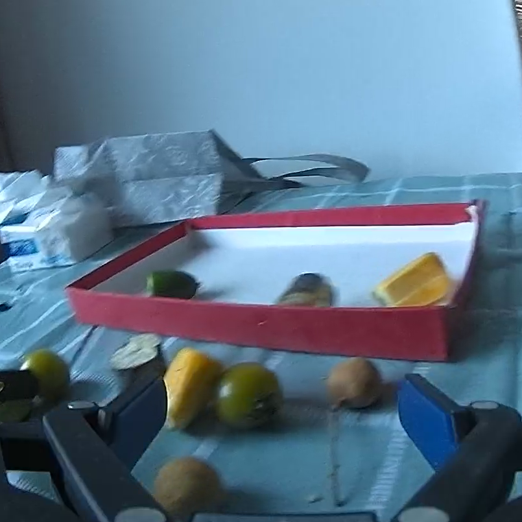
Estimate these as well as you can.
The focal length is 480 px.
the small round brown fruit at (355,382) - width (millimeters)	27
